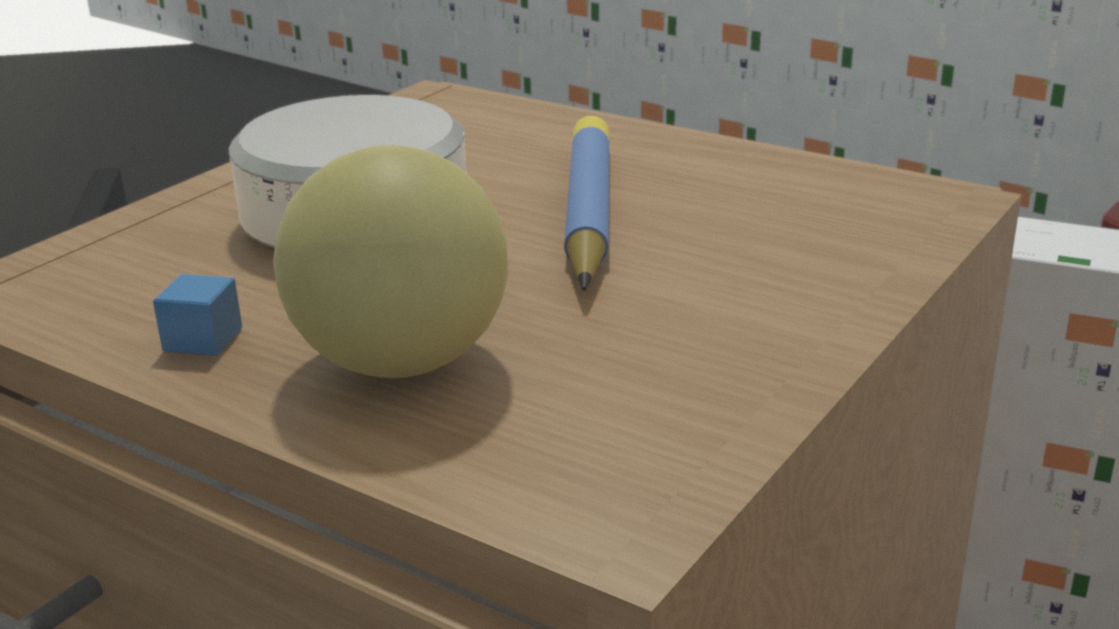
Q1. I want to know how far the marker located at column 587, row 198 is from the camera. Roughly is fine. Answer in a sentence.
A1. It's 46 cm away.

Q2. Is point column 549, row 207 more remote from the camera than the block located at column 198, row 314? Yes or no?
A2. Yes

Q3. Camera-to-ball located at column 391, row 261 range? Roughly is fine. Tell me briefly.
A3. Looks like 34 cm.

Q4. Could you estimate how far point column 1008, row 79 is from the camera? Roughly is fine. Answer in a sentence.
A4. That's 297 cm.

